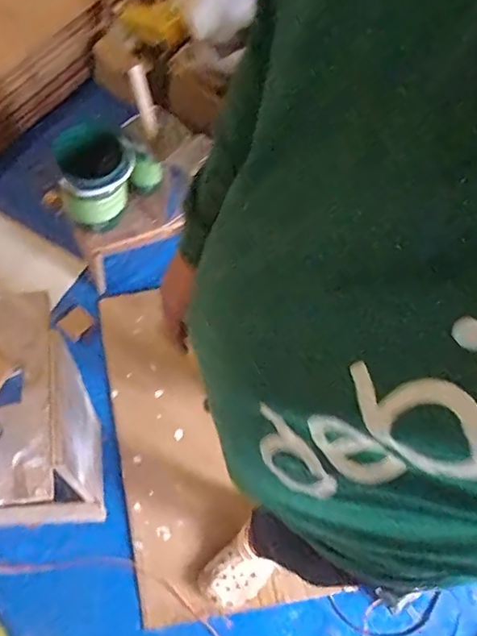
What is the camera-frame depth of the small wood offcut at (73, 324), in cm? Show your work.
Edges: (64, 336), (89, 312)
Real size parallel to the image plane ≈ 9.7 cm
Apparent size = √((89 − 64)² + (336 − 312)²) = 35 px
Focal length ≈ 540 px
Depth = focal length × real size / apparent size = 540 × 9.7 / 35 = 149.7 cm
